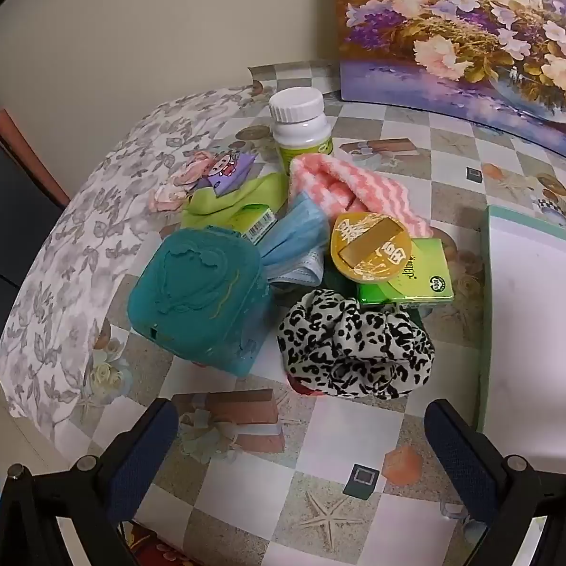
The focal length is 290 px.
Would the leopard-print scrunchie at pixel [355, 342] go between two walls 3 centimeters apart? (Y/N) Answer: N.
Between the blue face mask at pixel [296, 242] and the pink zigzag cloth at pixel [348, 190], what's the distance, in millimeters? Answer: About 65 millimeters.
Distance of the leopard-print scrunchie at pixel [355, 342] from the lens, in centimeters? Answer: About 15.3 centimeters.
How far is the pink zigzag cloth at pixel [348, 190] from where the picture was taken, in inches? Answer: About 8.8 inches.
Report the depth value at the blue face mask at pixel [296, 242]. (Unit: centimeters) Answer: About 22.2 centimeters.
